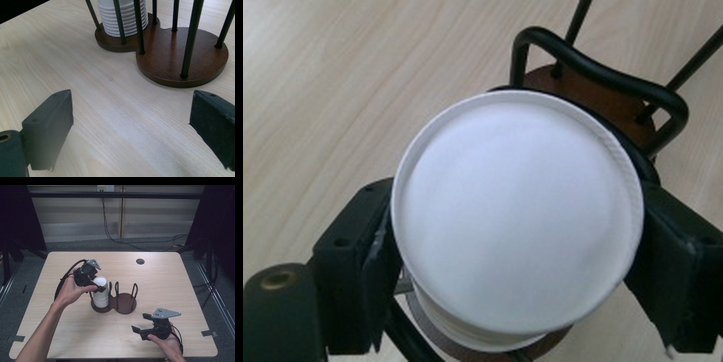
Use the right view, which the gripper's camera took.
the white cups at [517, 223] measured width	5.3 centimeters
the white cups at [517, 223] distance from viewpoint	7.9 centimeters
